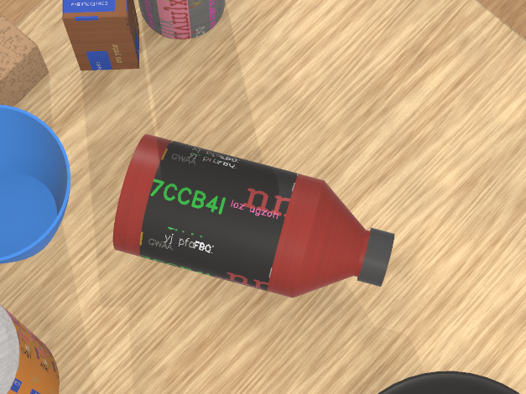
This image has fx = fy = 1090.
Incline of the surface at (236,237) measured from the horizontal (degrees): 31
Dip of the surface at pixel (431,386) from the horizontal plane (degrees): 64
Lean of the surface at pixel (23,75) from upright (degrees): 0
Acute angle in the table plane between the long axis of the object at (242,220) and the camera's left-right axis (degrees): 15
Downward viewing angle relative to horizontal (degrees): 73
